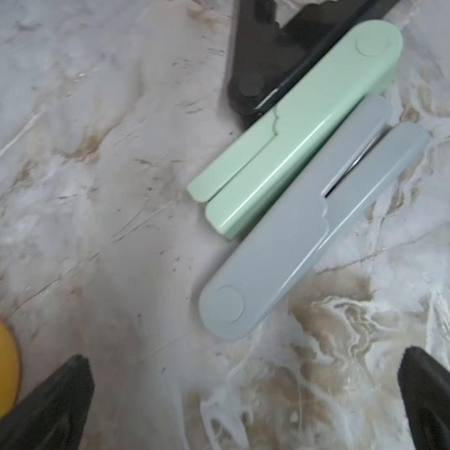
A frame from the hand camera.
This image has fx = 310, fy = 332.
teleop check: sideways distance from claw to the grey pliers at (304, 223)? right by 3.3cm
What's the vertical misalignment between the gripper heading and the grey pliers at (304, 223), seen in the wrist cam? up by 0.5cm
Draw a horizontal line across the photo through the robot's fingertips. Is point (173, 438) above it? no
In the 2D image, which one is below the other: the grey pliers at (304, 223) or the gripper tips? the gripper tips
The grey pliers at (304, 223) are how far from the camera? 15.8cm
